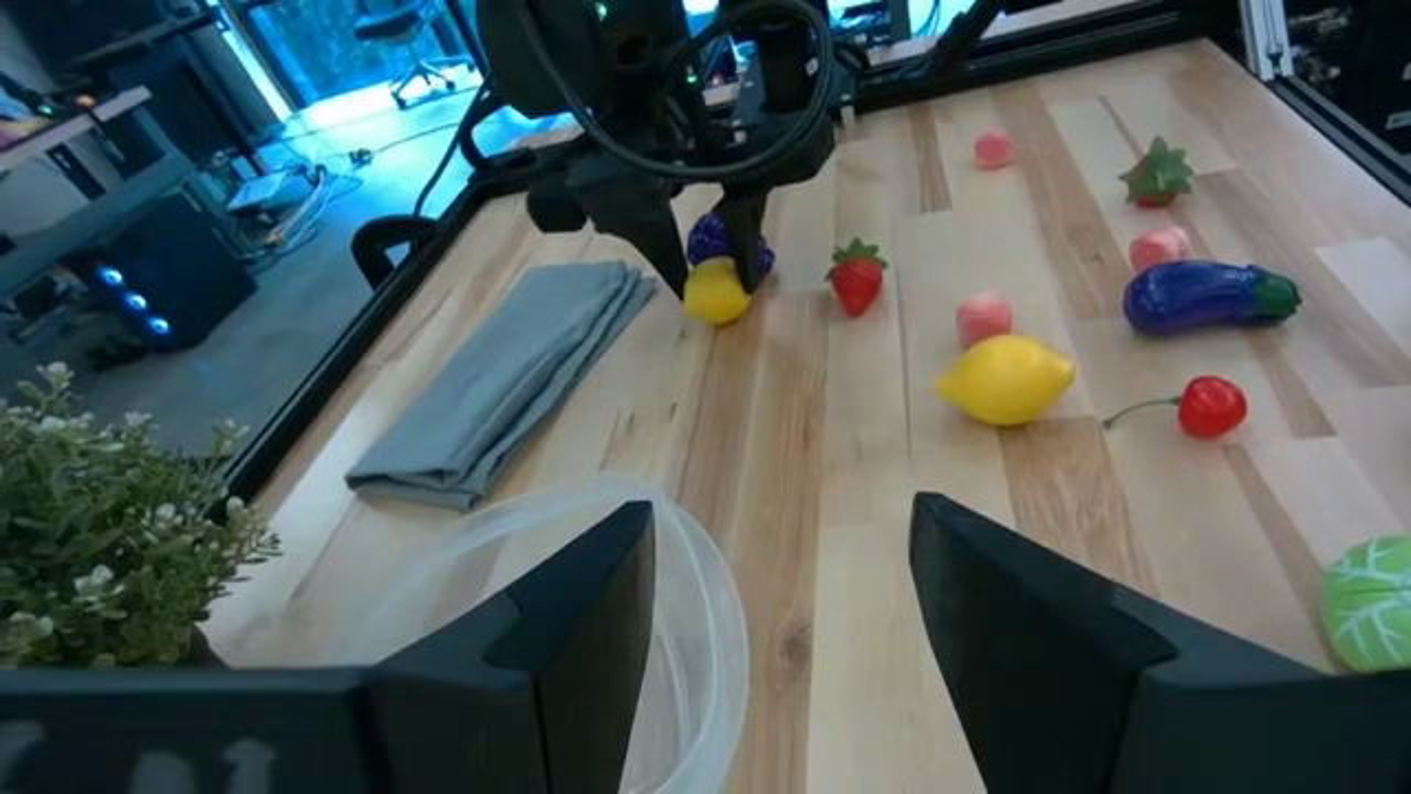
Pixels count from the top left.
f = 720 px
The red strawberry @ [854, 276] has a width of 3.6 cm.
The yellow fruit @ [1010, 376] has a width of 4.7 cm.
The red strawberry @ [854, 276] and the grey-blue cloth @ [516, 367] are 23.4 cm apart.
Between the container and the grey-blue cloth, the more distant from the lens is the grey-blue cloth.
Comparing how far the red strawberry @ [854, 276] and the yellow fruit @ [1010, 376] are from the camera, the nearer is the yellow fruit.
